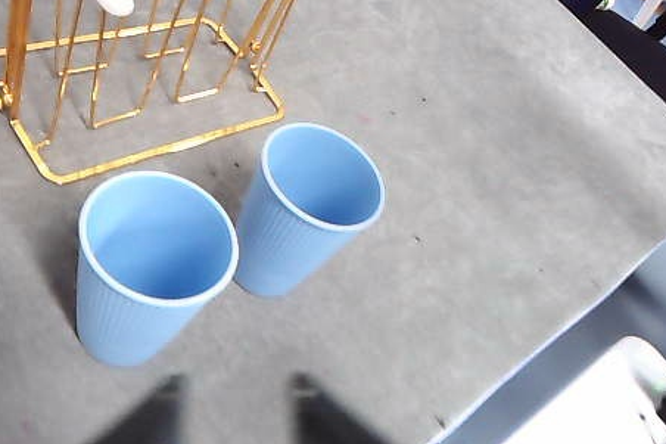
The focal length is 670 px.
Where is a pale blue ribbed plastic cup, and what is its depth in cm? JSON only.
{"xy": [317, 189], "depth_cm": 45.8}
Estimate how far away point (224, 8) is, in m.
0.646
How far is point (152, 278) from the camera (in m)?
0.421
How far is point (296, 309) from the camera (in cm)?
48.4
